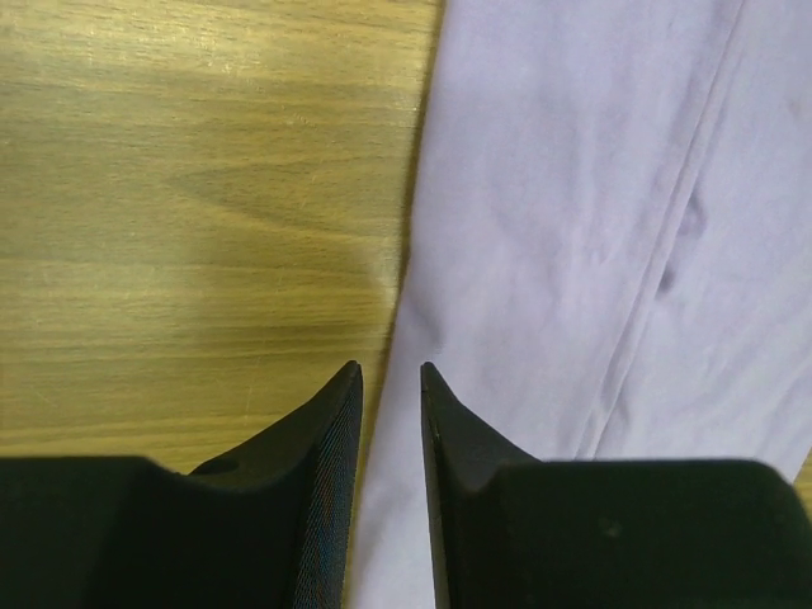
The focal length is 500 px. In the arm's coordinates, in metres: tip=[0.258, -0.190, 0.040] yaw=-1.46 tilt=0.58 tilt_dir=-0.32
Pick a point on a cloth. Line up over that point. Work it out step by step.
Cloth: at (607, 294)
Where the gripper would land: (370, 338)
Gap right in the picture ≈ 0.092 m
Gap up in the picture ≈ 0.009 m
Picture right, in the arm's axes = (cos(yaw), sin(yaw)) = (cos(-1.46), sin(-1.46)) = (0.111, -0.994)
Picture up, in the arm's axes = (-sin(yaw), cos(yaw)) = (0.994, 0.111)
Move = gap right × picture right + gap up × picture up = 0.092 × (0.111, -0.994) + 0.009 × (0.994, 0.111) = (0.019, -0.090) m
Target = tip + move = (0.258, -0.190) + (0.019, -0.090) = (0.277, -0.280) m
Length of the move = √(0.019² + (-0.090)²) = 0.092 m
Lined up before moving (within 0.02 m)? 0.092 ≥ 0.02, so no
